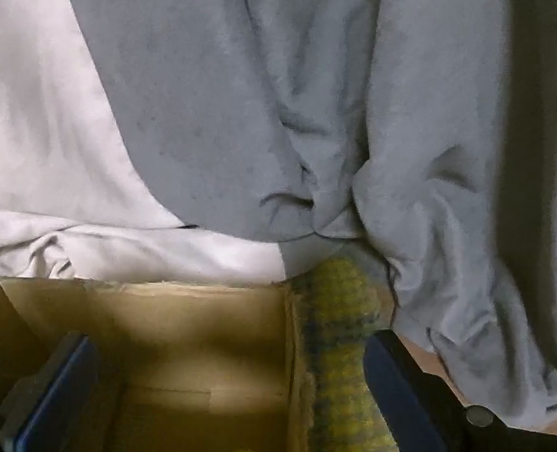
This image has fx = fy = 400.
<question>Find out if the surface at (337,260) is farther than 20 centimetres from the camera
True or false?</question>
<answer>True</answer>
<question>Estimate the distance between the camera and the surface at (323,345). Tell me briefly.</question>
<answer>About 40.2 centimetres from the camera.</answer>
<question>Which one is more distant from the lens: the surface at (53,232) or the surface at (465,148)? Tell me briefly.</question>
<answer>Probably the surface at (53,232).</answer>
